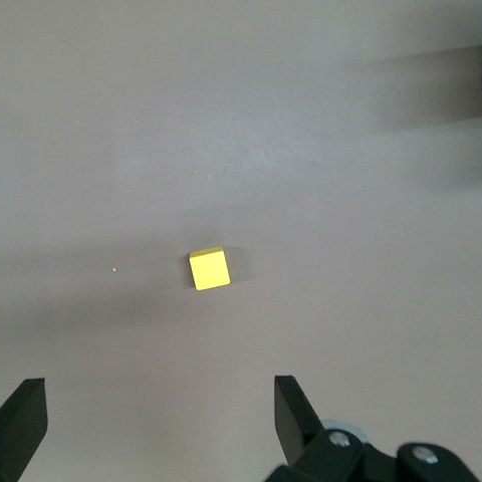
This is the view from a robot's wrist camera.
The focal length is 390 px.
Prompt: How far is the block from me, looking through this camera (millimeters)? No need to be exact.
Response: 552 mm

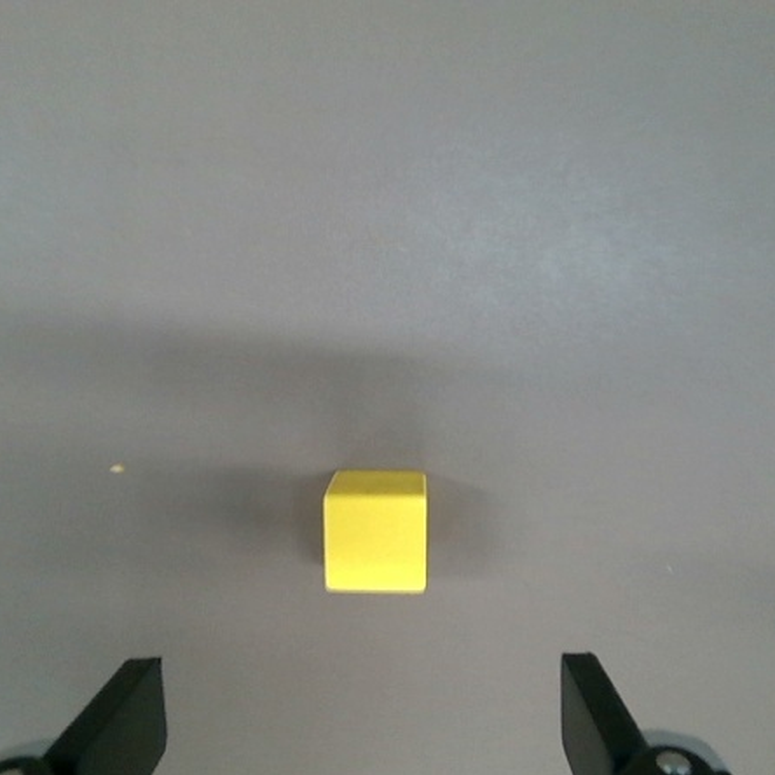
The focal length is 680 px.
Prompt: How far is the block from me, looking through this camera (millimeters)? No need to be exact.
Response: 313 mm

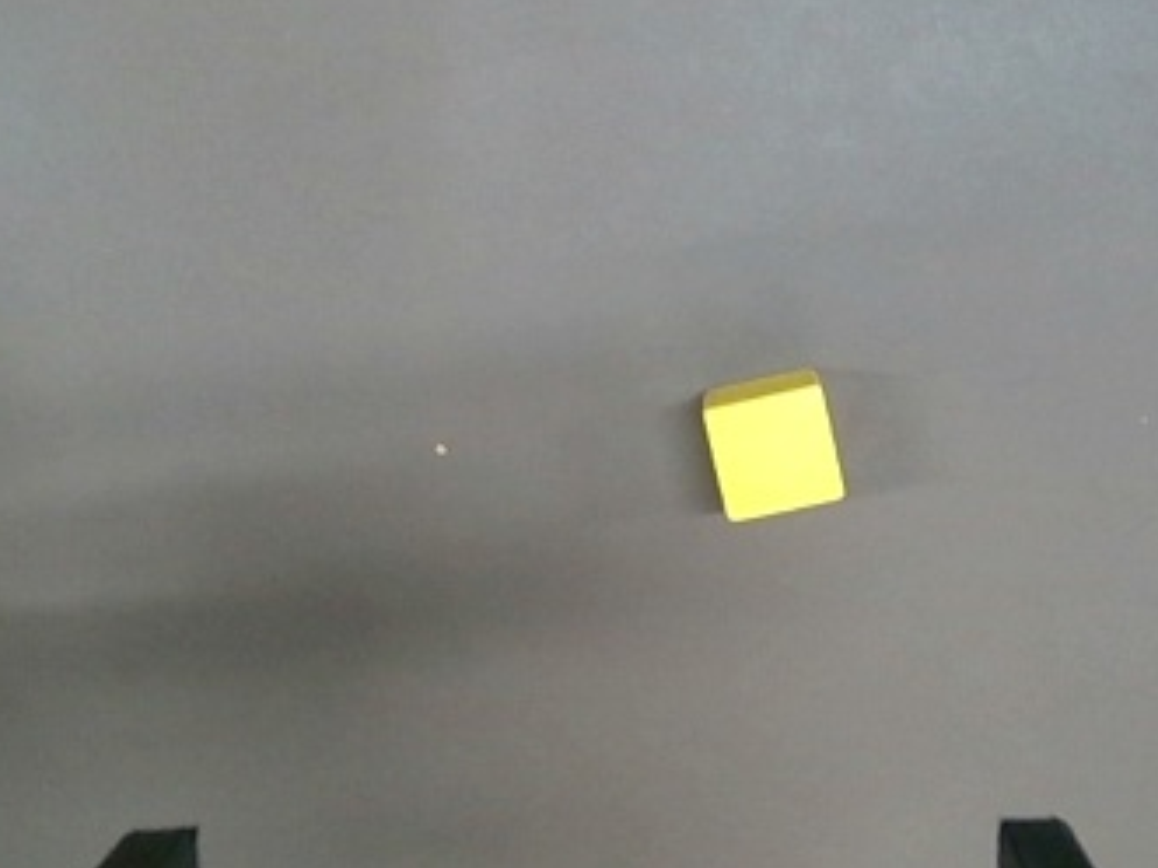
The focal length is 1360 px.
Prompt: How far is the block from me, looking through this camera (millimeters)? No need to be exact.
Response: 552 mm

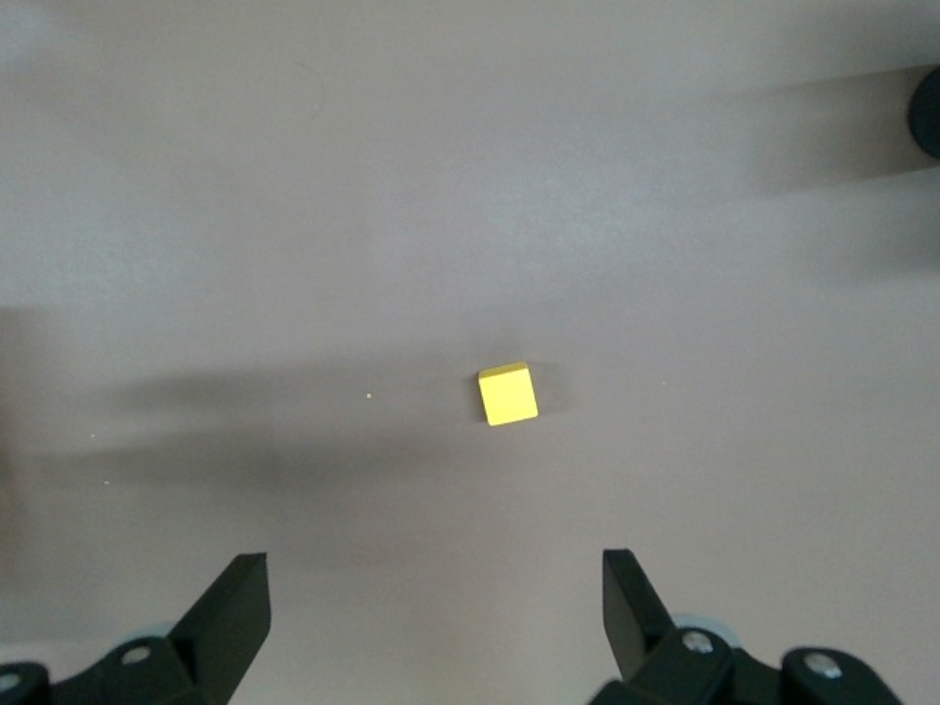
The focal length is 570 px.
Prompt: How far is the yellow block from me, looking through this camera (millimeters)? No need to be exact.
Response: 553 mm

